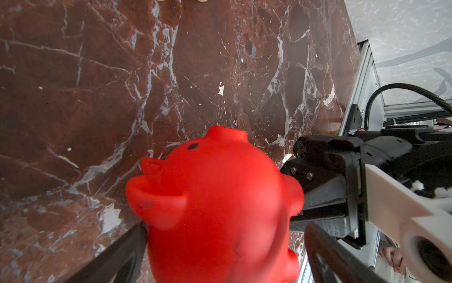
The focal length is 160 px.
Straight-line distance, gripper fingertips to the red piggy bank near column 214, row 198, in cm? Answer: 2.7 centimetres
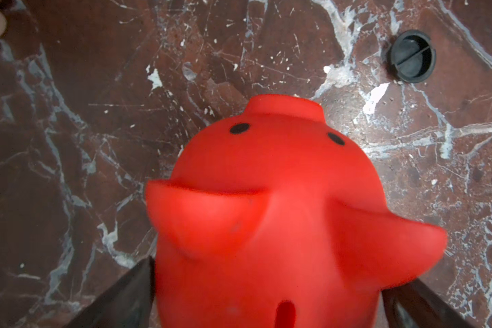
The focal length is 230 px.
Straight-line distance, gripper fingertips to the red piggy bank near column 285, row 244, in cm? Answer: 4.2 centimetres
